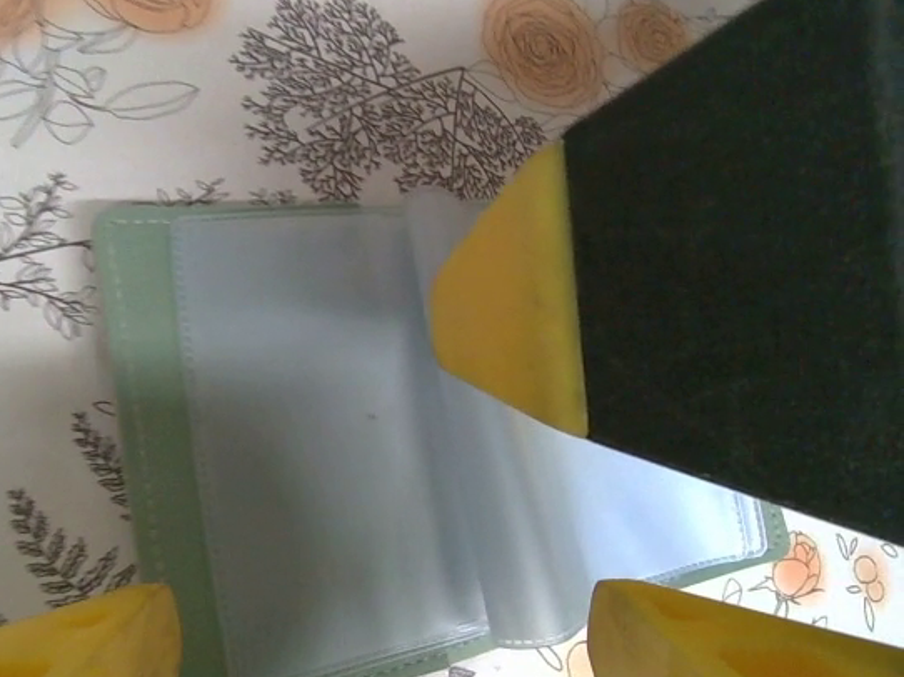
Q1. What distance is the wallet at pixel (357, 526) from the camera at?
A1. Looking through the camera, the wallet is about 5.5 inches away.

Q2. How far to the left or right of where the gripper is pointing is the wallet?
A2. The side offset from the fingertips to the wallet works out to 0.2 inches to the left.

